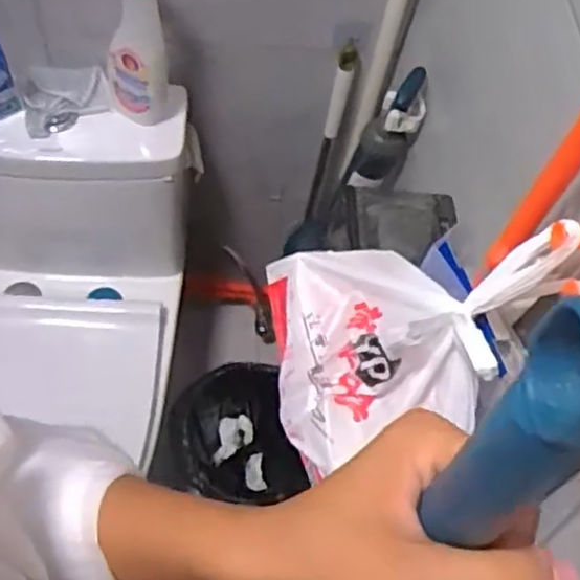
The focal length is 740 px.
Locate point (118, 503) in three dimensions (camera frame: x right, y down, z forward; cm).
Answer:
(-8.0, 9.9, 34.5)

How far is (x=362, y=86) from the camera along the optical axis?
1172 millimetres

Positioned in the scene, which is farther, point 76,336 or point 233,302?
point 233,302

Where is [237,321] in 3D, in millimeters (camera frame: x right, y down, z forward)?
(-120, 71, 1660)

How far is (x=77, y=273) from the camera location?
51.63 inches

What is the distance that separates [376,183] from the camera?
107.4 cm

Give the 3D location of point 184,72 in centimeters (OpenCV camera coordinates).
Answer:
(-16.4, -33.9, 112.7)

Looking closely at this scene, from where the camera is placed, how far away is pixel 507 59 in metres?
1.020

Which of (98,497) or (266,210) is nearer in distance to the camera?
(98,497)

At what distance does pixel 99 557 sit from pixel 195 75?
911 millimetres

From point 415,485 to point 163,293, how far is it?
1101 millimetres

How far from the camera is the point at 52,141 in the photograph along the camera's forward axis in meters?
1.045

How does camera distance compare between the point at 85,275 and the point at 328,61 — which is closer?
the point at 328,61

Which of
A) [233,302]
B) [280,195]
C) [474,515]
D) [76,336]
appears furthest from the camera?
[233,302]

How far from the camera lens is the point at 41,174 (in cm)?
104.1

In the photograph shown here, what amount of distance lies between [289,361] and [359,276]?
0.308 ft

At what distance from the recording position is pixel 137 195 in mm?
1272

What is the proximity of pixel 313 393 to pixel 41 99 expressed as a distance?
67.0 cm

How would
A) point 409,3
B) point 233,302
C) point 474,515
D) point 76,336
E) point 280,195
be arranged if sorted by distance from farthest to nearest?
point 233,302, point 280,195, point 76,336, point 409,3, point 474,515

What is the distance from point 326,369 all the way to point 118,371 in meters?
0.693

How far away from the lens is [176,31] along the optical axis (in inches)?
41.40

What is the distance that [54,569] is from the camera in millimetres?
348

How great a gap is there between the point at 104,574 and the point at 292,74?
90.8 cm
